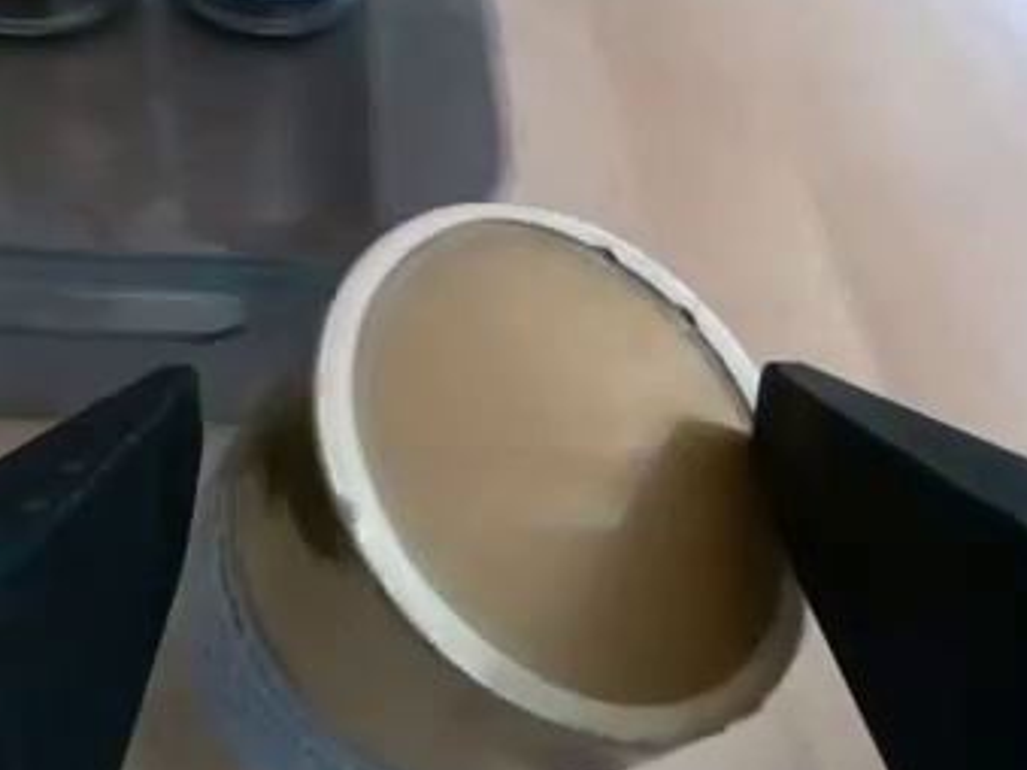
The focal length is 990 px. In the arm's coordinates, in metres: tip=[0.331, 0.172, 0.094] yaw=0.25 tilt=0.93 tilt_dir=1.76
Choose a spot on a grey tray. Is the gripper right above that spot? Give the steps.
Grey tray: at (31, 219)
Going straight down, the gripper lands at: (477, 424)
Gap right in the image ≈ -0.088 m
Gap up in the image ≈ 0.092 m
Image right, in the arm's axes = (cos(yaw), sin(yaw)) = (cos(0.25), sin(0.25)) = (0.969, 0.247)
Image up, in the arm's axes = (-sin(yaw), cos(yaw)) = (-0.247, 0.969)
Move = gap right × image right + gap up × image up = -0.088 × (0.969, 0.247) + 0.092 × (-0.247, 0.969) = (-0.108, 0.067) m
Goal = tip + move = (0.331, 0.172) + (-0.108, 0.067) = (0.223, 0.239) m
Length of the move = √((-0.108)² + 0.067²) = 0.127 m
Lined up (within 0.02 m)? 0.127 ≥ 0.02, so no
